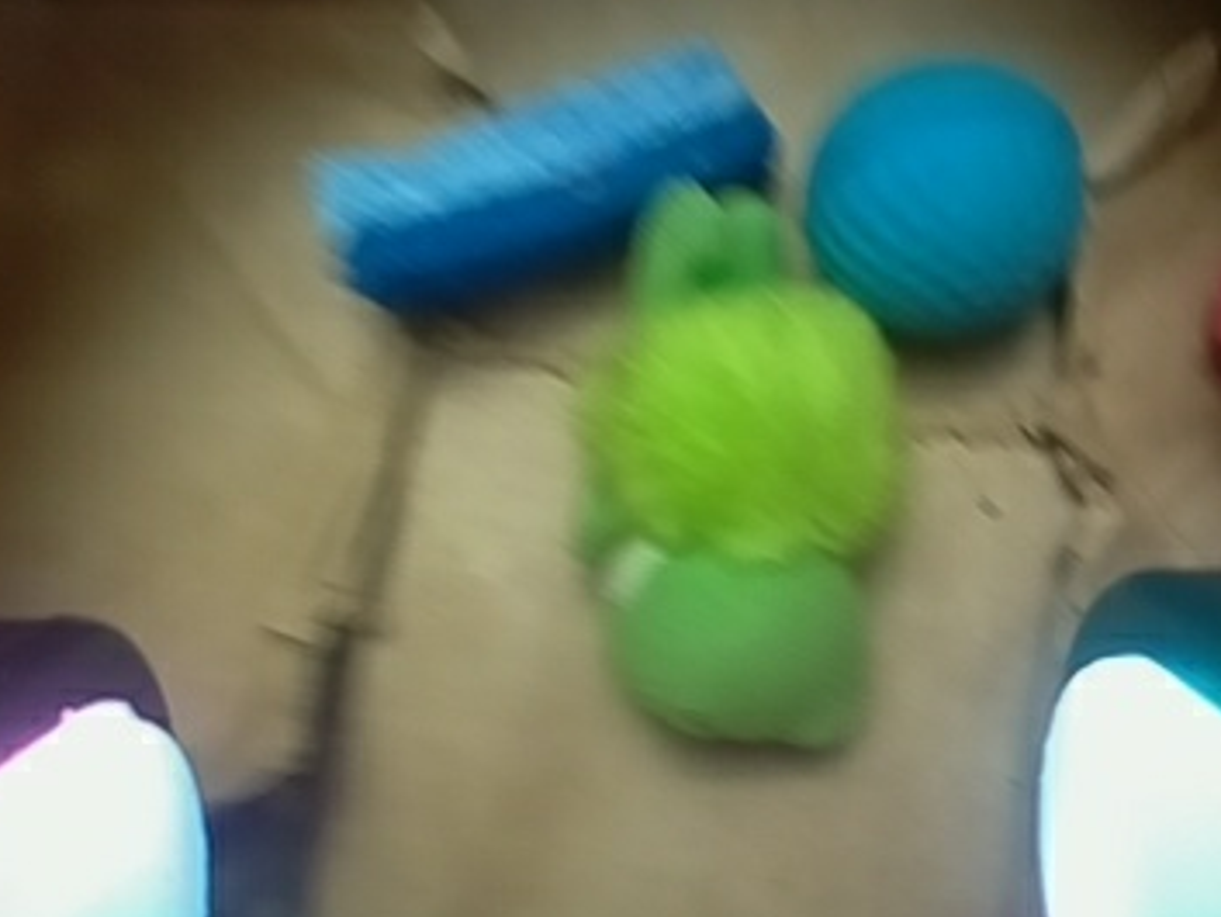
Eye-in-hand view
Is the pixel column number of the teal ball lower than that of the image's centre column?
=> no
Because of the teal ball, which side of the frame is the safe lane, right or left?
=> left
